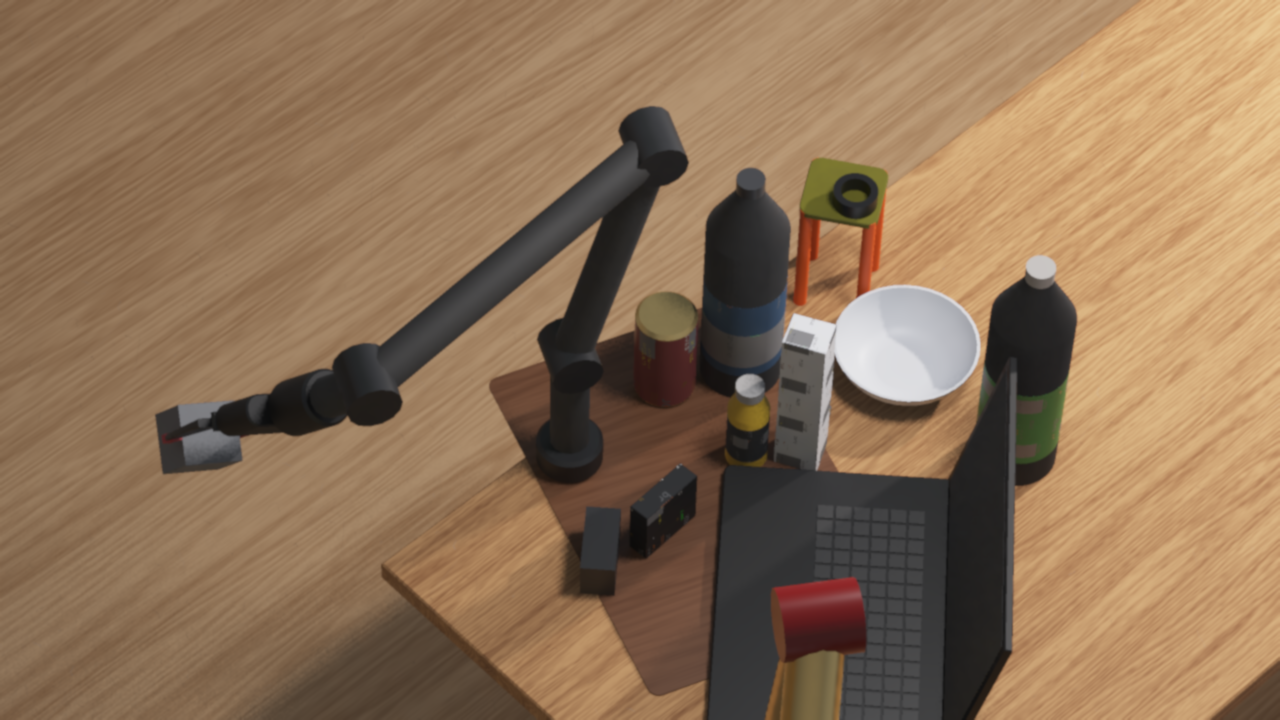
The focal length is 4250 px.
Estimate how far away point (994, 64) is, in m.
5.66
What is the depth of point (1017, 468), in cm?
443.5
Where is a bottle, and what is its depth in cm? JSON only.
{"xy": [748, 423], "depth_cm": 439.9}
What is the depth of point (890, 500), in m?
4.43
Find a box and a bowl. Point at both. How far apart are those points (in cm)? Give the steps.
Box: at (804, 392), depth ≈ 436.2 cm
Bowl: at (906, 344), depth ≈ 456.8 cm
Gap across the image ≈ 12.8 cm
Depth gap = 456.8 - 436.2 = 20.6 cm
Distance = sqrt(gap across the image^2 + depth gap^2) = sqrt(12.8^2 + 20.6^2) = 24.3 cm
